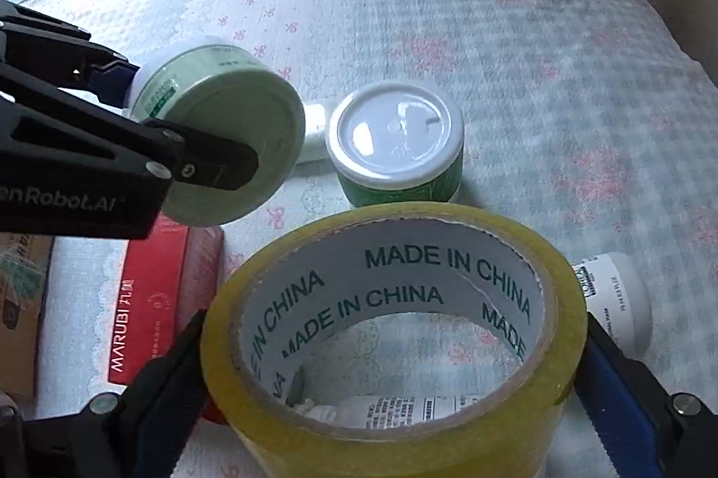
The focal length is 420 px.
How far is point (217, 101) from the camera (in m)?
0.126
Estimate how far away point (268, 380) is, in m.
0.109
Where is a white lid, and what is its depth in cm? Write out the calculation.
Location: (393, 133)
Edge pixels: (327, 135), (463, 135)
Apparent span = 463 − 327 = 136 px
True span ≈ 6.7 cm
Depth = focal length × true span / apparent span = 420 × 6.7 / 136 = 20.7 cm
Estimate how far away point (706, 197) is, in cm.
22.3
